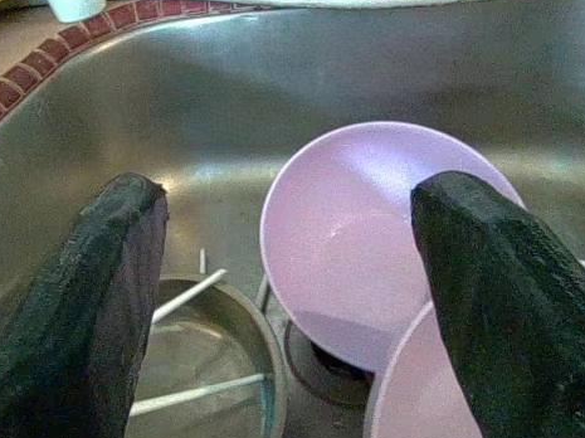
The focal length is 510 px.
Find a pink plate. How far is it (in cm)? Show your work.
Pixel: (341, 258)
Endpoints: (291, 317), (444, 135)
Span in the image = √((444 − 291)² + (317 − 135)²) = 238 px
Physical span ≈ 13.6 cm
Depth = focal length × physical span ÷ span in the image = 510 × 13.6 ÷ 238 = 29.1 cm
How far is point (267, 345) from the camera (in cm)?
25.8
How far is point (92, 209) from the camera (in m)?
0.081
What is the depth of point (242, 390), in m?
0.260
